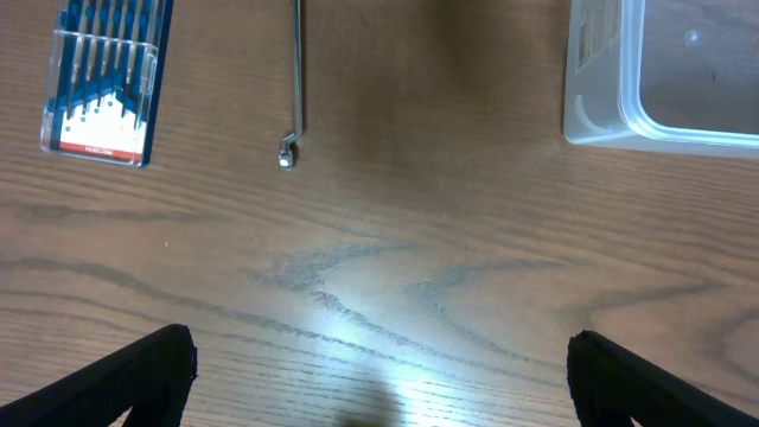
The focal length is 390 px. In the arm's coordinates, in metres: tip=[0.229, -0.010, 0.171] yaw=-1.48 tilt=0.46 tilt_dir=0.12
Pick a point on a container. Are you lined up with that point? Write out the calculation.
Container: pixel (662, 94)
Where the gripper would land: (385, 260)
Error right in the picture ≈ 0.194 m
Error up in the picture ≈ 0.119 m
Picture right, in the arm's axes = (cos(yaw), sin(yaw)) = (cos(-1.48), sin(-1.48)) = (0.091, -0.996)
Picture up, in the arm's axes = (-sin(yaw), cos(yaw)) = (0.996, 0.091)
Move = error right × picture right + error up × picture up = 0.194 × (0.091, -0.996) + 0.119 × (0.996, 0.091) = (0.136, -0.182) m
Goal = tip + move = (0.229, -0.010) + (0.136, -0.182) = (0.365, -0.192) m
Length of the move = √(0.136² + (-0.182)²) = 0.227 m
Lined up (within 0.02 m)? 0.227 ≥ 0.02, so no
